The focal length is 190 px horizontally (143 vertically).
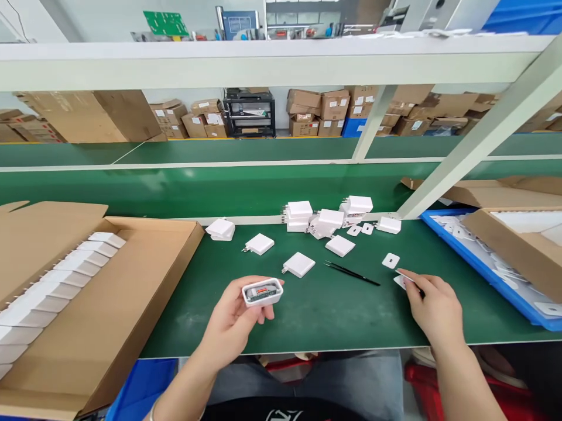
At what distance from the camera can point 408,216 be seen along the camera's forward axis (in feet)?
1.822

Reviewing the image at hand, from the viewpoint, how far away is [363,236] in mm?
508

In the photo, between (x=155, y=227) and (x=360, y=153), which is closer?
(x=155, y=227)

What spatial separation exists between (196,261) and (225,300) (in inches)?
9.28

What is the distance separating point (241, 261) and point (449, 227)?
57.6cm

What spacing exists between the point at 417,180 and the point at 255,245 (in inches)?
24.13

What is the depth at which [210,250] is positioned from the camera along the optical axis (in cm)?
46.5

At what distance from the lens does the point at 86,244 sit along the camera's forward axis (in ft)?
1.376

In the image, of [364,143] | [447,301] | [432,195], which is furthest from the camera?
[364,143]

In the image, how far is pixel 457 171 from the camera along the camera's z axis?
40.0cm

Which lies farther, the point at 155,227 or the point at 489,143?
the point at 155,227

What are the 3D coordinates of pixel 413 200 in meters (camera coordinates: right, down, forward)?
(0.364, -0.037, 0.520)

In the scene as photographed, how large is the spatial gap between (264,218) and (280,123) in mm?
3264

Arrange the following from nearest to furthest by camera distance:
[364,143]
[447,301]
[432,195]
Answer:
[447,301] → [432,195] → [364,143]

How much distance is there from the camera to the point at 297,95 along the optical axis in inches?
96.77

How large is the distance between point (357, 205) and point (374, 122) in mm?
504

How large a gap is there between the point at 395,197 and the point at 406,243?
0.331 metres

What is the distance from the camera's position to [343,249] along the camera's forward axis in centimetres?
44.8

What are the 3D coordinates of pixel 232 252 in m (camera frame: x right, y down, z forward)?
(-0.121, 0.139, 0.464)

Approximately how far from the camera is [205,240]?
0.490 metres

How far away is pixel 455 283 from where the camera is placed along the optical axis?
16.69 inches

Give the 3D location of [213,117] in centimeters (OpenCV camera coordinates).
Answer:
(-101.6, -183.4, 276.9)

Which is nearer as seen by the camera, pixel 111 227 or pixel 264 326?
pixel 264 326
